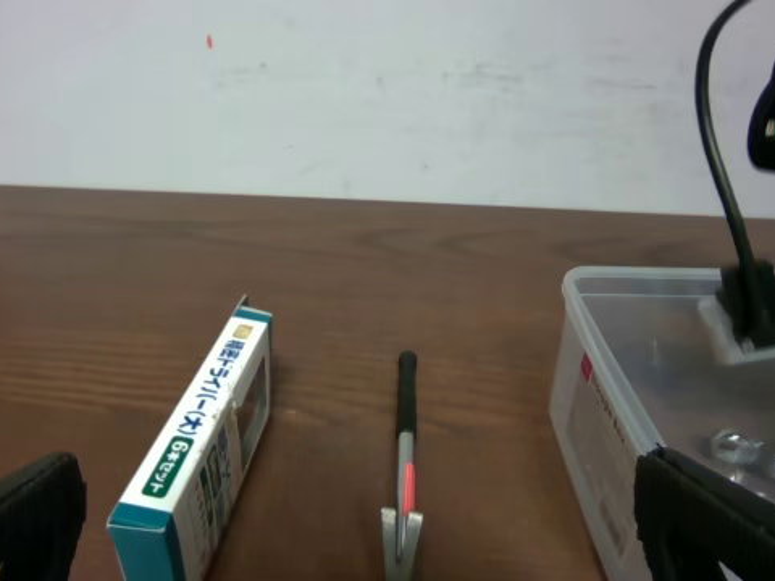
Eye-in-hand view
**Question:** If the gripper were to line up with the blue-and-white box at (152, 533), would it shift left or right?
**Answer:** The blue-and-white box at (152, 533) lies to the gripper's left.

